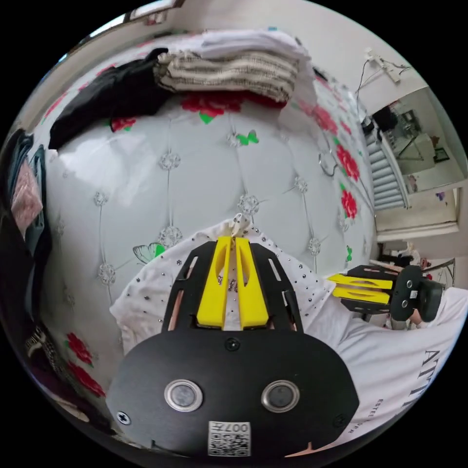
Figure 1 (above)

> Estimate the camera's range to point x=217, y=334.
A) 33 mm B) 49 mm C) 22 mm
B
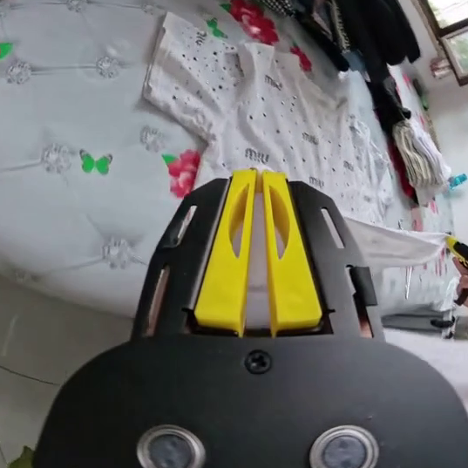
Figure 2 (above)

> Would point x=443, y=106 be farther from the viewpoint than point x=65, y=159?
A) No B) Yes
B
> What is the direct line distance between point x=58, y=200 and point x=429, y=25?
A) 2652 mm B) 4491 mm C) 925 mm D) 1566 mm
A
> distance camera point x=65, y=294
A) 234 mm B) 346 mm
A
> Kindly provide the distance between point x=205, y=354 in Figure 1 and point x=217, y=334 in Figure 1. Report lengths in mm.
10 mm
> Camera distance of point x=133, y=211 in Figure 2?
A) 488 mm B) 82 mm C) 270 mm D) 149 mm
C
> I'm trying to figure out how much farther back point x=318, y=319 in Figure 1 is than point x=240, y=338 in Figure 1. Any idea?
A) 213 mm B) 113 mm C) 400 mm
B
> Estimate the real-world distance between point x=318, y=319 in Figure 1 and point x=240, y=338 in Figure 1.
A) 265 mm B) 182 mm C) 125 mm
B
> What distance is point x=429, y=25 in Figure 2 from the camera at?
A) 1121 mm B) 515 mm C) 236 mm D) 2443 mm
A
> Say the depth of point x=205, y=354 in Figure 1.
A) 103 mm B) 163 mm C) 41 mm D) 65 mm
C
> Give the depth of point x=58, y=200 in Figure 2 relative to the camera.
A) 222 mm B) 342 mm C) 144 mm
A
